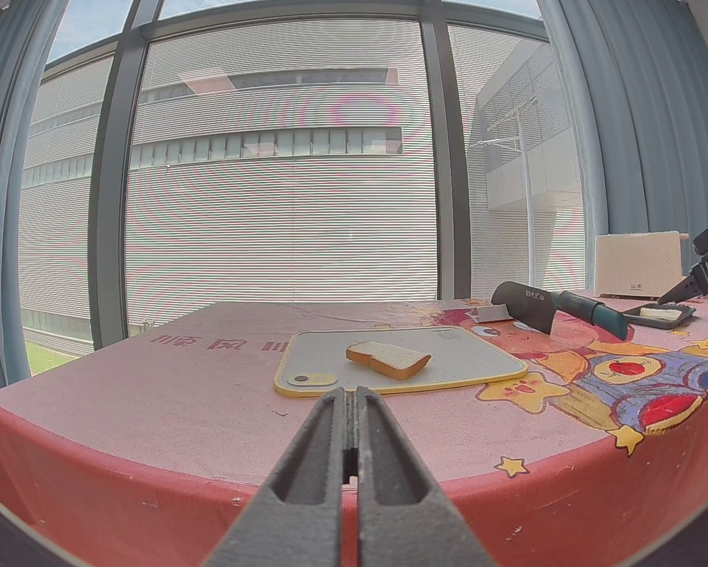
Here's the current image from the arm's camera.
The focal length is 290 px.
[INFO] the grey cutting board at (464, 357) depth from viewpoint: 32.8 cm
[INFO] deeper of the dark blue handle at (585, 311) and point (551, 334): Point (551, 334)
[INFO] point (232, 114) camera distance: 103.2 cm
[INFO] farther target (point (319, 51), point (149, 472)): Point (319, 51)
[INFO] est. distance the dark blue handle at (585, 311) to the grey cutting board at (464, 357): 16.8 cm
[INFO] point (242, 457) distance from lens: 16.5 cm
